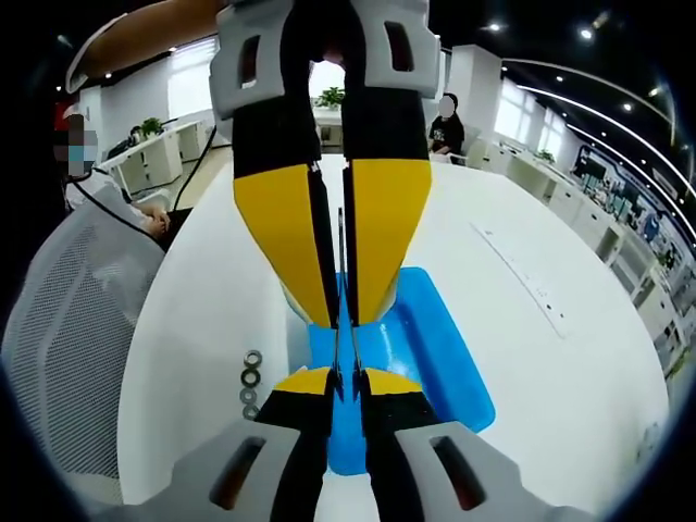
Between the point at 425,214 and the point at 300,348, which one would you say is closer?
the point at 300,348

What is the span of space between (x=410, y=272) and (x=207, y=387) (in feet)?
0.755

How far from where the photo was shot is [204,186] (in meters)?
2.241

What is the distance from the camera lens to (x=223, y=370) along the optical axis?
17.8cm

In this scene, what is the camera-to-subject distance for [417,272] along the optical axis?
226 mm

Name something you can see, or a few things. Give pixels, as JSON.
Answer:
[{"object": "tweezers", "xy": [342, 262]}]

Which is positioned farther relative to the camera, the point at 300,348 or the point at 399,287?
the point at 399,287

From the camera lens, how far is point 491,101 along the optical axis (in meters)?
2.890

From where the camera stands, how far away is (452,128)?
180.5 cm

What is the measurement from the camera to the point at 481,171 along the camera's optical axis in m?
0.820

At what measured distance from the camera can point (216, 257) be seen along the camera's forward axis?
0.959 feet

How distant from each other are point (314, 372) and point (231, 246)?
282mm

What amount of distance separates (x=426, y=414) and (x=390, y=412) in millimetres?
13

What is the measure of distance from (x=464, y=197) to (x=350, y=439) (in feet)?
1.946

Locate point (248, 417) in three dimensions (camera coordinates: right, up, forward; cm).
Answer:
(-8.6, -12.8, 14.9)

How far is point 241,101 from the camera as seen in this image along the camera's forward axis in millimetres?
49

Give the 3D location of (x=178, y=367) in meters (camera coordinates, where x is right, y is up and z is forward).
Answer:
(-0.172, -0.102, 0.167)

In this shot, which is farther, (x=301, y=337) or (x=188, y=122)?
(x=188, y=122)
